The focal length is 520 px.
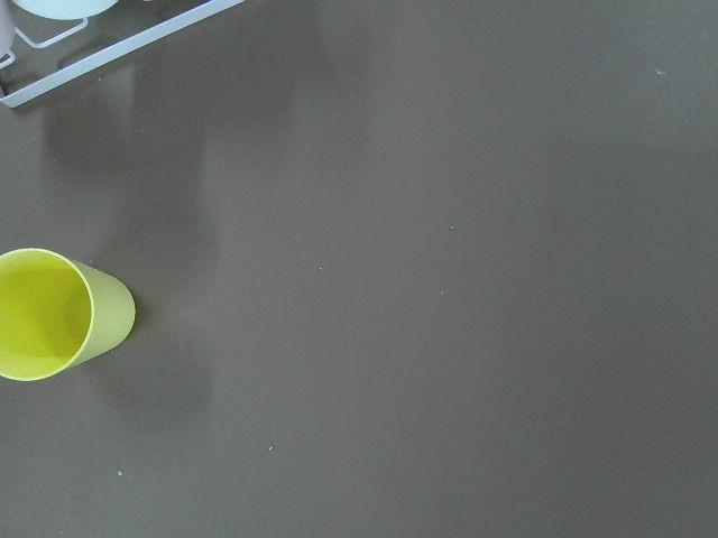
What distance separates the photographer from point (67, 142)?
15.29 inches

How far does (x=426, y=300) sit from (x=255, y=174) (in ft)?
0.518

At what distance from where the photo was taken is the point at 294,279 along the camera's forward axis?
383 millimetres

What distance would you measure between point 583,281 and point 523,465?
0.141 m

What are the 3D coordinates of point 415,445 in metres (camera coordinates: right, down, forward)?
(0.040, 0.125, 0.376)

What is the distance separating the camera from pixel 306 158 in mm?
389

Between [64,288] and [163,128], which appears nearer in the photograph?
[64,288]

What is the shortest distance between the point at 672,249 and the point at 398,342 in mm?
215

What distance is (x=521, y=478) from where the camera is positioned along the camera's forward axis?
1.230ft

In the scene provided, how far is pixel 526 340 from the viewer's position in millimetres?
382

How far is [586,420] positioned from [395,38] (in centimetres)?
31.7

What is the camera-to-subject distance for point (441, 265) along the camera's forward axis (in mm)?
385

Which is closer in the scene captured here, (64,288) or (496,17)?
(64,288)

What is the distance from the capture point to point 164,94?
1.285 ft

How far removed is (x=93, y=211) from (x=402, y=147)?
0.765 ft

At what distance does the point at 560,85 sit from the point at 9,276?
39.9 cm

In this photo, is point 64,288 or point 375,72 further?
point 375,72

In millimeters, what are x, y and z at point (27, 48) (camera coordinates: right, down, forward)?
(-251, -169, 392)

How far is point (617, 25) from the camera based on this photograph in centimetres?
39.9

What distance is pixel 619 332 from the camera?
383 millimetres

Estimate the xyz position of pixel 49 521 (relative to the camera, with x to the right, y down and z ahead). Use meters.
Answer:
(-0.220, 0.178, 0.369)
